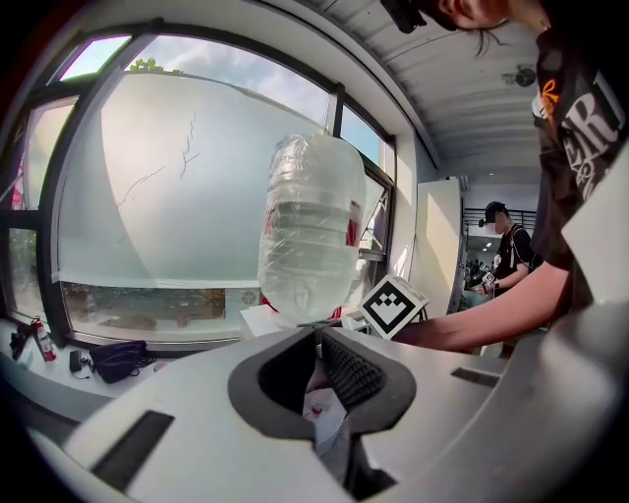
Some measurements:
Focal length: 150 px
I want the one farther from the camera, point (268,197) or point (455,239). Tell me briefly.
My answer is point (455,239).

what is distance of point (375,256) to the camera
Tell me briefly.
Approximately 1460 millimetres.

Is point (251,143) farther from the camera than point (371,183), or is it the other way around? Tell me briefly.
Point (371,183) is further away.

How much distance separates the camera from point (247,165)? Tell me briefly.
It's 722 millimetres away.

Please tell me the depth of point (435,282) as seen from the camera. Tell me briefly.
It's 1127 millimetres away.

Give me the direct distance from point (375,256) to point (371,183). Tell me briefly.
Looks like 757 millimetres.

